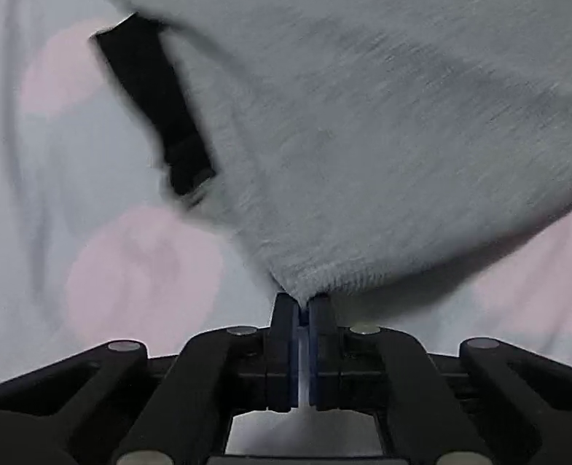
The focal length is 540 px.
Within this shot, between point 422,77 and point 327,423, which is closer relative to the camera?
point 327,423

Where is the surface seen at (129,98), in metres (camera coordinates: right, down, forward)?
(-0.080, -0.066, 0.260)

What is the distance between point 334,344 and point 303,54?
0.172m

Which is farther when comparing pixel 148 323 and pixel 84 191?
pixel 84 191

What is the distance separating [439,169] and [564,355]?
0.090m

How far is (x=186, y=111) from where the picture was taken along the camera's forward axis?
24.3cm

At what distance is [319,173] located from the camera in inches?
8.40

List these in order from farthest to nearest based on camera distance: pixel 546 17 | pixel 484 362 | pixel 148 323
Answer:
1. pixel 546 17
2. pixel 148 323
3. pixel 484 362

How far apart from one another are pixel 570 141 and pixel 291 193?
0.126 meters

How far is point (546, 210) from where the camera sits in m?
0.202

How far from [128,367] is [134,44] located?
0.763 ft

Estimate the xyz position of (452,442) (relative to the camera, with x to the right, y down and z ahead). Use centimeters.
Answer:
(2.2, 2.9, 6.6)

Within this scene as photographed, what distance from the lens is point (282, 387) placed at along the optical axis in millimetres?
100

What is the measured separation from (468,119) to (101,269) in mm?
174

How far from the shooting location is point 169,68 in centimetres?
26.0

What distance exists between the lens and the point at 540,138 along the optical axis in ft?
0.700

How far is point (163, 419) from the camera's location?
74 mm

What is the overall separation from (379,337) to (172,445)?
0.170 feet

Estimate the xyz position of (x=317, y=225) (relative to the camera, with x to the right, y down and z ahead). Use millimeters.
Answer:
(11, -2, 191)

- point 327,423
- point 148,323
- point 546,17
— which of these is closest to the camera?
point 327,423

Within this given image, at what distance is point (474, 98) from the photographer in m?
0.224

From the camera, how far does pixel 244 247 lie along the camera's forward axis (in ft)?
0.735
